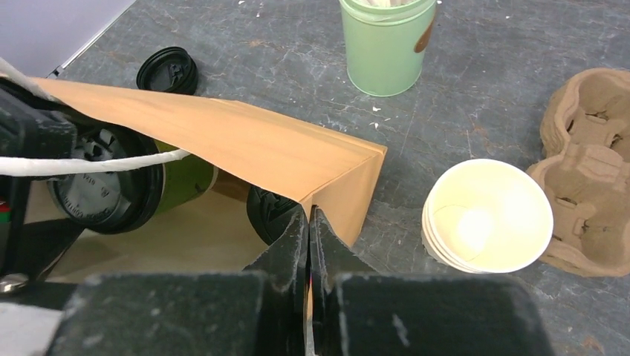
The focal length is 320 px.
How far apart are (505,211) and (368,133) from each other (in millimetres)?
201

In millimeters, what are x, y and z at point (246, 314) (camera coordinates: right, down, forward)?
(-7, 13, 32)

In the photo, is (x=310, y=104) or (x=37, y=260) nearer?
(x=37, y=260)

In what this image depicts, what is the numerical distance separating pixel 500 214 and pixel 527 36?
0.975ft

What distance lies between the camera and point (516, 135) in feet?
1.325

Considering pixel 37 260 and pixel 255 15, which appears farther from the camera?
pixel 255 15

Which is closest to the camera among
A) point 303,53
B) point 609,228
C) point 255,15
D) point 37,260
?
point 37,260

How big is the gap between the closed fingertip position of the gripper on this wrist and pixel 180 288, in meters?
0.117

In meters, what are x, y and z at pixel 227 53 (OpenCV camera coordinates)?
(-0.140, -0.207, 0.524)

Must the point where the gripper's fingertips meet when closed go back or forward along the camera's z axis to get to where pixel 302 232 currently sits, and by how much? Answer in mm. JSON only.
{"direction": "back", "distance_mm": 38}

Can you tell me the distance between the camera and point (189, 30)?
1.819 feet

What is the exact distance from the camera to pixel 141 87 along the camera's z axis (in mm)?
494

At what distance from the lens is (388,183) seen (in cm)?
41.3

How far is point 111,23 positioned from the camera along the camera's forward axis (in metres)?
0.595

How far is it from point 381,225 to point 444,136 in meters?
0.145

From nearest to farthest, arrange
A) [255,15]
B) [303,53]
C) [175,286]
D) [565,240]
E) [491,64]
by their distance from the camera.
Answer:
[175,286] → [565,240] → [491,64] → [303,53] → [255,15]

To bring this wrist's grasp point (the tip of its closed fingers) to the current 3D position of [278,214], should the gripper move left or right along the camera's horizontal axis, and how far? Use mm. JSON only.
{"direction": "left", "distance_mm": 28}

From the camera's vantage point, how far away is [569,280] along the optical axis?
1.138ft

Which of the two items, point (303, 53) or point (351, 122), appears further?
point (303, 53)

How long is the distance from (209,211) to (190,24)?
0.390 meters

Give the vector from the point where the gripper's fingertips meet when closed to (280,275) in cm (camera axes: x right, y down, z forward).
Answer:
(-0.6, 0.6, -7.4)

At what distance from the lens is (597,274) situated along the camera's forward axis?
0.930 feet

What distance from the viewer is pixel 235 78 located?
506 millimetres

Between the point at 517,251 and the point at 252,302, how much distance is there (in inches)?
11.28

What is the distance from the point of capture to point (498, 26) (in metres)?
0.455

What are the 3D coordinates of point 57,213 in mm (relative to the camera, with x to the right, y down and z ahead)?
(-184, 25, 228)

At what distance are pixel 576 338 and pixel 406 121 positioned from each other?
304 millimetres
